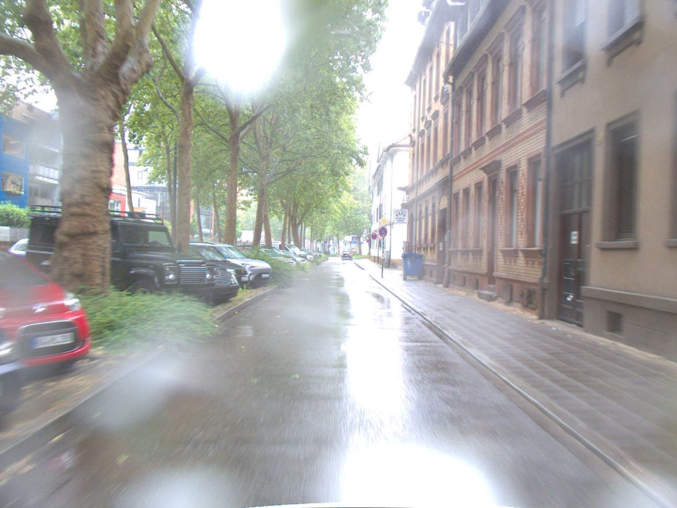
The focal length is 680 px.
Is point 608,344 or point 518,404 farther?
point 608,344

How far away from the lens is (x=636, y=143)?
432 inches

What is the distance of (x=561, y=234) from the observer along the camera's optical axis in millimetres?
14418

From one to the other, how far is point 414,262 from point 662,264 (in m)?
25.4

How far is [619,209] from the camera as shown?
450 inches

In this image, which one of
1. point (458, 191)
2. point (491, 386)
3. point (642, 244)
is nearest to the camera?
point (491, 386)

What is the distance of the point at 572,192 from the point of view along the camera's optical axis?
1410 centimetres

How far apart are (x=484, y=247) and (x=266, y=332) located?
10360 millimetres

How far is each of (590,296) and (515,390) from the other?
16.4ft

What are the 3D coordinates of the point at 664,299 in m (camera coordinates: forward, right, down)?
(9.37, 4.53, 0.60)

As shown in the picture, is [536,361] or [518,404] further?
[536,361]

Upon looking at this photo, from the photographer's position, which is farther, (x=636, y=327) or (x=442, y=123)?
(x=442, y=123)

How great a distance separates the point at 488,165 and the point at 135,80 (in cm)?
1130

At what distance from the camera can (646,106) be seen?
10181mm

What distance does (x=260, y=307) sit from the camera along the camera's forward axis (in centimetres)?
1762

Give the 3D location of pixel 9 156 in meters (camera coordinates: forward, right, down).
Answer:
(57.25, -27.22, -7.68)

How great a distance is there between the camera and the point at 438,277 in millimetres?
29997

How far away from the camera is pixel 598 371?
8715 millimetres

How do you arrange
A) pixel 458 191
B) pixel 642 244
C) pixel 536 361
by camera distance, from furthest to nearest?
pixel 458 191, pixel 642 244, pixel 536 361

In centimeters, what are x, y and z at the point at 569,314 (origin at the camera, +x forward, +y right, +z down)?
(1400, 477, 120)

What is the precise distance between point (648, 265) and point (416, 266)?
25.0 metres

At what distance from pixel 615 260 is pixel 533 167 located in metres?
5.54

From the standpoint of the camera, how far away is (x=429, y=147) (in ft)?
116
